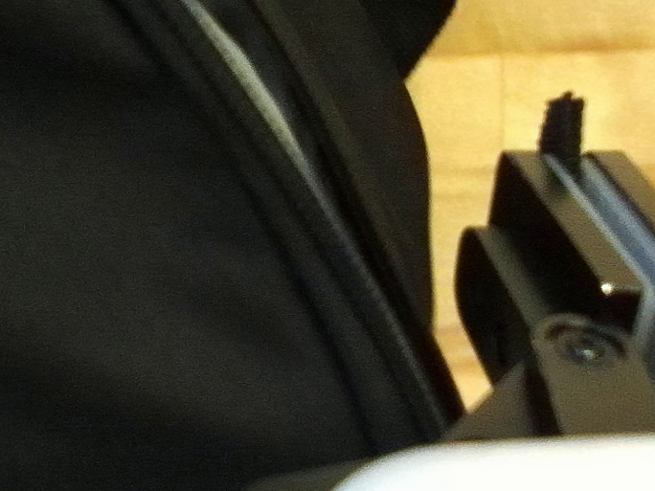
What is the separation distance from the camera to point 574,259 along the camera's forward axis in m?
0.134

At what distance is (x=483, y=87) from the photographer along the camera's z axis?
0.263 meters

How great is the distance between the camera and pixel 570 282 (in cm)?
13.5

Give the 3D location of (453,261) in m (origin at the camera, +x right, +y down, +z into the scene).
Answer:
(0.032, 0.004, 0.276)

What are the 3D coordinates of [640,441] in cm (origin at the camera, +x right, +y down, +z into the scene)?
(2.5, 1.6, 8.9)

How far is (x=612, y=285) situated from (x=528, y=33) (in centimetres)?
14.3

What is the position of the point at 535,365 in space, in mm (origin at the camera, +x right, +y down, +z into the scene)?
(23, 13, 120)

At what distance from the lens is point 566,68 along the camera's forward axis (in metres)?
0.261

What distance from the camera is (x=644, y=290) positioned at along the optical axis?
130 mm

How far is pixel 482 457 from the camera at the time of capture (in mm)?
85

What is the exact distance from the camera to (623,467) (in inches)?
3.38

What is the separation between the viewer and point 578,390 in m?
0.116

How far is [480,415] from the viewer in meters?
0.120
